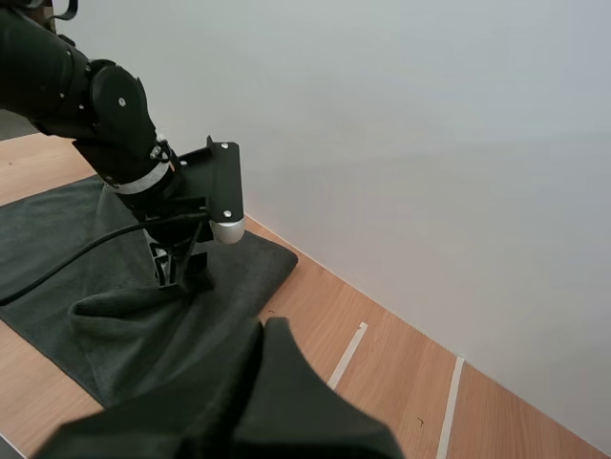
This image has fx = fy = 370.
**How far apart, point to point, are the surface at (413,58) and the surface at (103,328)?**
48.9 cm

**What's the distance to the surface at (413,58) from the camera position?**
43.6 cm

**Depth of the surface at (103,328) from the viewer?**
43.8 cm

